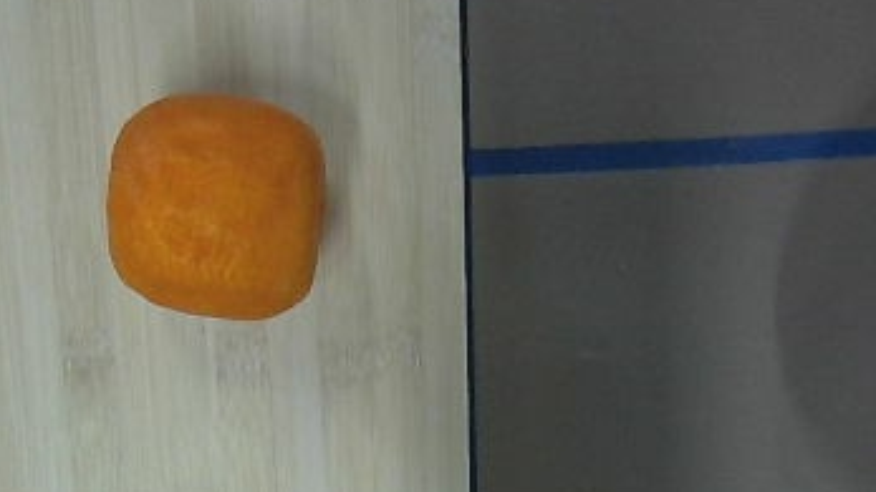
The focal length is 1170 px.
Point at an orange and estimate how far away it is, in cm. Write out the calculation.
Location: (213, 203)
Edge pixels: (201, 312), (228, 97)
Span in pixels = sqrt((228 - 201)^2 + (312 - 97)^2) = 217 px
True span: about 6.8 cm
Depth = focal length * true span / span in pixels = 1170 * 6.8 / 217 = 36.7 cm
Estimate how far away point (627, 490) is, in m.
0.466
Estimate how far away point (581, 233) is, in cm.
44.0
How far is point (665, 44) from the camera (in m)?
0.423
